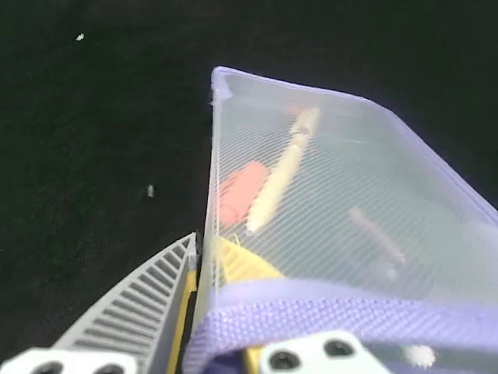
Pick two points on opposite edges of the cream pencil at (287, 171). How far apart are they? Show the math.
Physical size ≈ 1.4 cm
Edges: (275, 165), (294, 175)
Apparent size = √((294 - 275)² + (175 - 165)²) = 21 px
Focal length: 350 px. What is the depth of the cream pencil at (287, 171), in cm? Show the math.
Distance from the camera = focal length · physical size / apparent size = 350 · 1.4 / 21 = 23.3 cm
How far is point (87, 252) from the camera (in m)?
0.234
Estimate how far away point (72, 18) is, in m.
0.237
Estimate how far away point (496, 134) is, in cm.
29.0
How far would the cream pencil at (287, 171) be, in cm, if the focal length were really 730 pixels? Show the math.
Distance from the camera = focal length · physical size / apparent size = 730 · 1.4 / 21 = 48.7 cm
